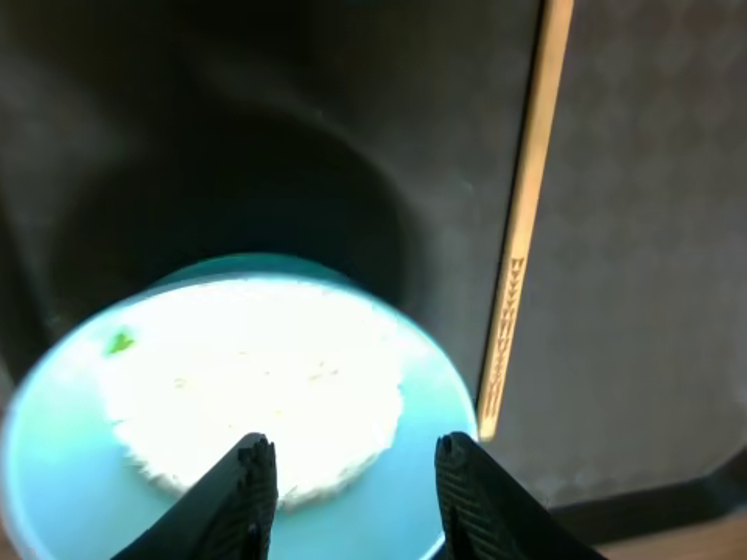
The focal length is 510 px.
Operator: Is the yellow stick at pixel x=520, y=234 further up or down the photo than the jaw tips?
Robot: Up
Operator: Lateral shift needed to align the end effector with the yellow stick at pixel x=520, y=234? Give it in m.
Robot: Right: 0.056 m
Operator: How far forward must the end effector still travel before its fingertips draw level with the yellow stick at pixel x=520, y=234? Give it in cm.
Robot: 8.5 cm
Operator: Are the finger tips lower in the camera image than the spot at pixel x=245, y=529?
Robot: No
